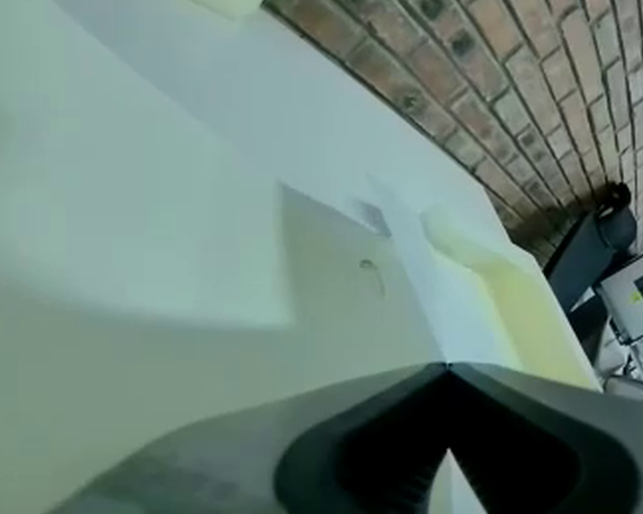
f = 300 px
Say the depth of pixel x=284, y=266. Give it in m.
I'd say 0.166 meters.
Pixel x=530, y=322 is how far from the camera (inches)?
Depth: 10.9 inches.
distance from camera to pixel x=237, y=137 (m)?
The depth is 0.190 meters.
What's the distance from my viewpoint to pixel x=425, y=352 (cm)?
19.8 centimeters.
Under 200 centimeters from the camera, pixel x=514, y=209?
yes
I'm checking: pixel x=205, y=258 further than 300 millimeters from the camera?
no
